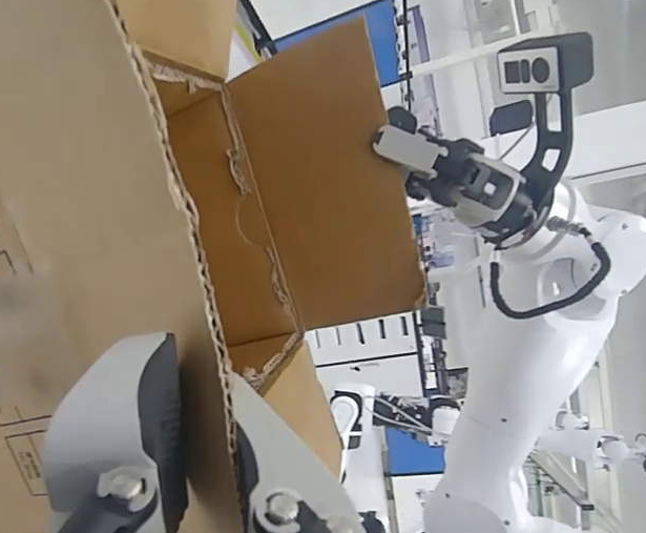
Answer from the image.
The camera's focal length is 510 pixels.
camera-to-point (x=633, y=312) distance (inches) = 279.4
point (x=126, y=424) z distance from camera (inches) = 3.2
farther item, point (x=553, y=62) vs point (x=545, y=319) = point (x=545, y=319)
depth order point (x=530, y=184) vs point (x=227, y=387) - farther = point (x=530, y=184)
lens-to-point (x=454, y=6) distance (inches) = 243.2
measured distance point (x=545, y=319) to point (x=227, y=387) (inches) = 19.0
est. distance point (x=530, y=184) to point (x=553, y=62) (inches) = 3.7
